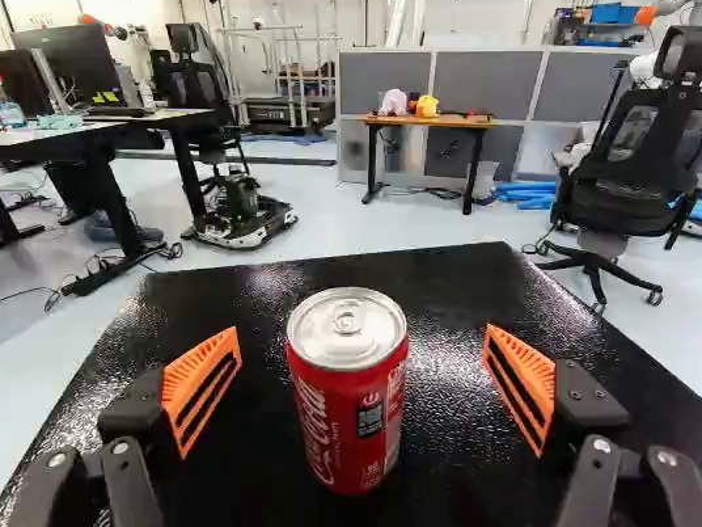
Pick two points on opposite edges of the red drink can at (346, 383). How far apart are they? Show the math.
Physical size ≈ 11.4 cm
Edge pixels: (346, 287), (346, 493)
Apparent size = 493 - 287 = 206 px
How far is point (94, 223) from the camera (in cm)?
240.4
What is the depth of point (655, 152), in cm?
126.7
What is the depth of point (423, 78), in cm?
262.3
